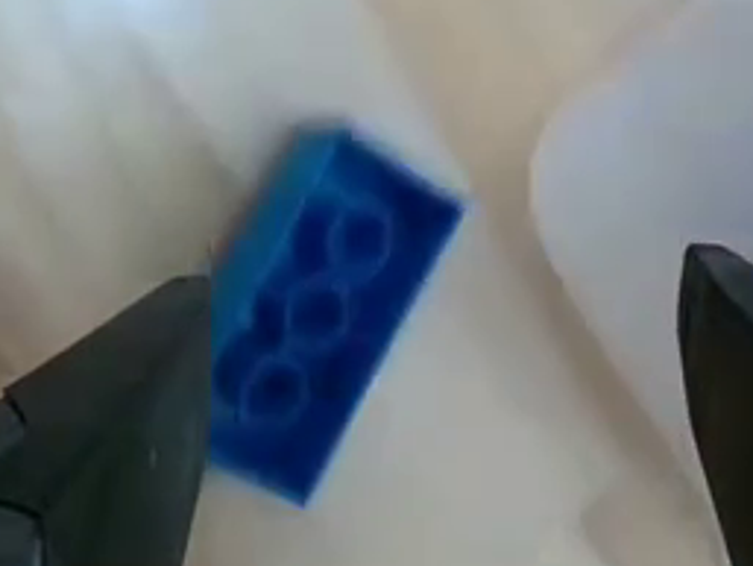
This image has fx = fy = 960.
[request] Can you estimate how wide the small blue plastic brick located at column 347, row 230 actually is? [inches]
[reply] 1.4 inches.
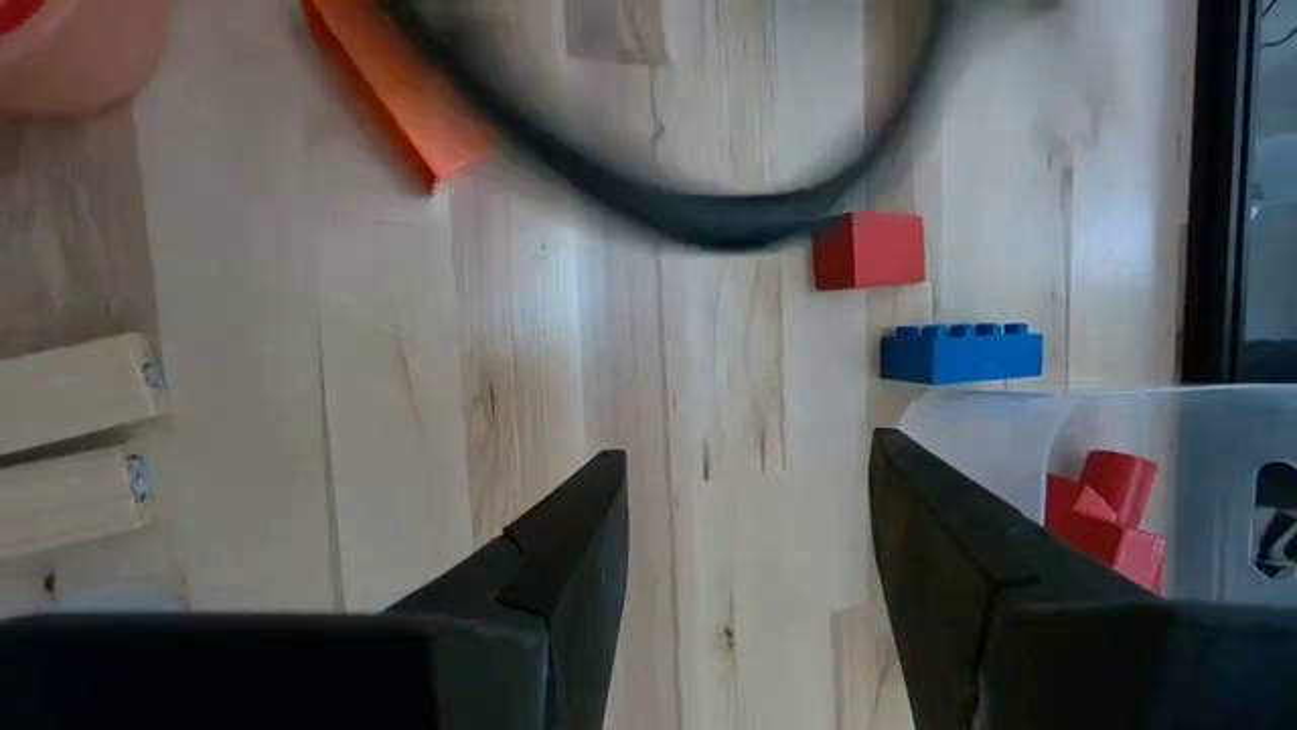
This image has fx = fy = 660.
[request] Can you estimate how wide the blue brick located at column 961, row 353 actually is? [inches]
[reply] 1.0 inches.
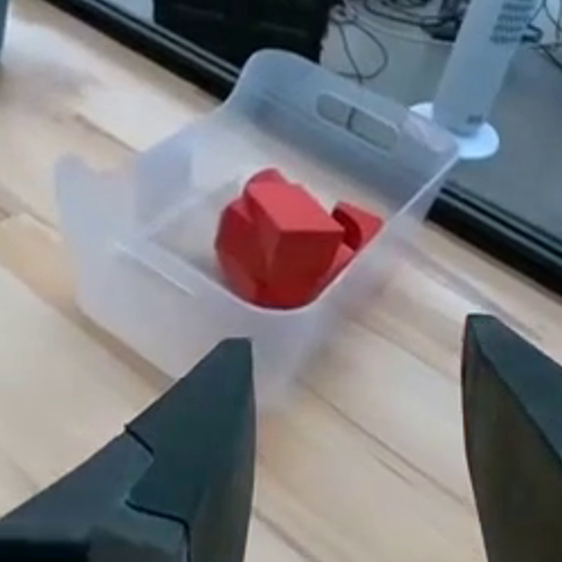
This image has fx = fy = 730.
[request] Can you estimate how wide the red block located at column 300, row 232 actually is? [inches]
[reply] 1.6 inches.
